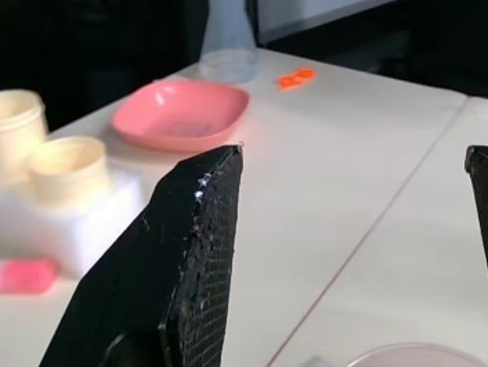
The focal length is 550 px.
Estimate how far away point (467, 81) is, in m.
0.82
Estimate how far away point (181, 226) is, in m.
0.07
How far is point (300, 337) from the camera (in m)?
0.38
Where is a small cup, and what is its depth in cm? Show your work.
Location: (69, 171)
Endpoints: (31, 180), (106, 167)
Size in pixels = √((106 - 31)² + (180 - 167)²) = 76 px
Physical size ≈ 5.6 cm
Depth = focal length · physical size / size in pixels = 550 · 5.6 / 76 = 40.5 cm
